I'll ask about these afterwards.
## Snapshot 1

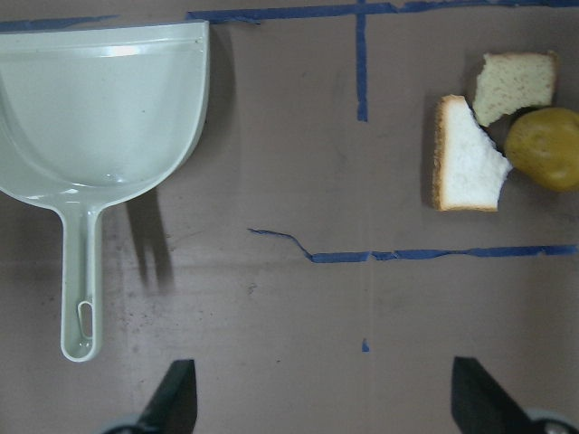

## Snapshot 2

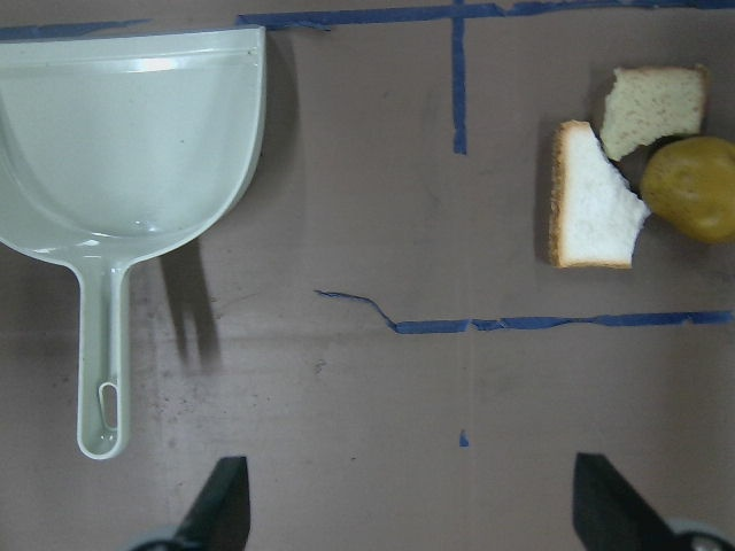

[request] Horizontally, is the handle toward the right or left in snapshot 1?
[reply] Left.
